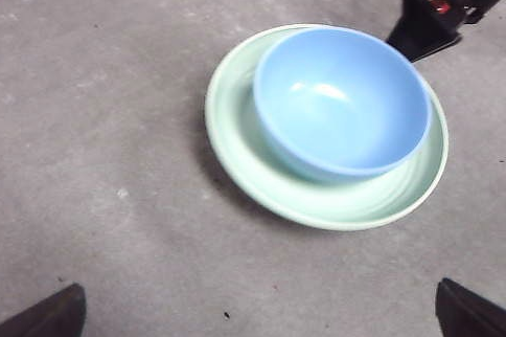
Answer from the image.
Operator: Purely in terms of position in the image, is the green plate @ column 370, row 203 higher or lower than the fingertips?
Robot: Higher.
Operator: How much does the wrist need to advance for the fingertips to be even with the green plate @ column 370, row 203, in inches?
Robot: 10.2
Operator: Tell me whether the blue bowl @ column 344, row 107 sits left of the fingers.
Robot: No.
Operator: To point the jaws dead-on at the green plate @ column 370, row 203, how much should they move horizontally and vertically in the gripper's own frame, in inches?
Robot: 3.5 to the right, 3.4 down
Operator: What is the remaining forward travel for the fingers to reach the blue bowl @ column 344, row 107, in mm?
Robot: 335
